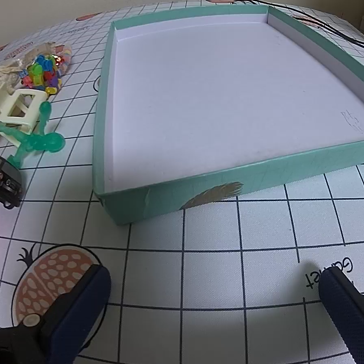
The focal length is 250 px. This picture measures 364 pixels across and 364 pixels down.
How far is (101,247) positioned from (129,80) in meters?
0.162

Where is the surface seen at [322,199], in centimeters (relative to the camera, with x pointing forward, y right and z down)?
(13.0, 8.2, 1.0)

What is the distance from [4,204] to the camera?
5.63 inches

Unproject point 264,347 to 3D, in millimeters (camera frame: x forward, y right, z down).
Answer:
(89, 35, 73)

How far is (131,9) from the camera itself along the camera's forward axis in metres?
0.430

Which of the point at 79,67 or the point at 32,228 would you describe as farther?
the point at 79,67

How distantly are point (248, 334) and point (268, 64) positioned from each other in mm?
238

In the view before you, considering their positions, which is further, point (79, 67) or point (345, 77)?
point (79, 67)

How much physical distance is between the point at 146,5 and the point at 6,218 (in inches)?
19.38

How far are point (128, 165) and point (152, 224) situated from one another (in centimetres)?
4.6

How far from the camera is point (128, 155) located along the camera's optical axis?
6.41 inches

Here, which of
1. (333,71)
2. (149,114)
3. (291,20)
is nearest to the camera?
(149,114)

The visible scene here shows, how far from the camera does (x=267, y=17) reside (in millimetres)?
306

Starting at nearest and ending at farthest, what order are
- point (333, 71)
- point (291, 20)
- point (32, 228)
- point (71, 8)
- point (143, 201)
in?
point (143, 201) < point (32, 228) < point (333, 71) < point (291, 20) < point (71, 8)

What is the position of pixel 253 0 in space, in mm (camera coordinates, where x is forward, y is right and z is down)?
(391, 128, -368)

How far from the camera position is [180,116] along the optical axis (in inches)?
7.14

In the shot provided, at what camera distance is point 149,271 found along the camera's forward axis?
0.118 metres

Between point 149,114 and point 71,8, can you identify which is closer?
point 149,114

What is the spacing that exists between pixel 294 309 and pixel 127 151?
0.138 meters

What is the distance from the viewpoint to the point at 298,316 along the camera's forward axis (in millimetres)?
95

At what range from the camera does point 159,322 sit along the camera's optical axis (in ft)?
0.334

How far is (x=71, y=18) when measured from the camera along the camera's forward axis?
469 mm

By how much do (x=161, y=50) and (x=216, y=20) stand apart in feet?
0.387
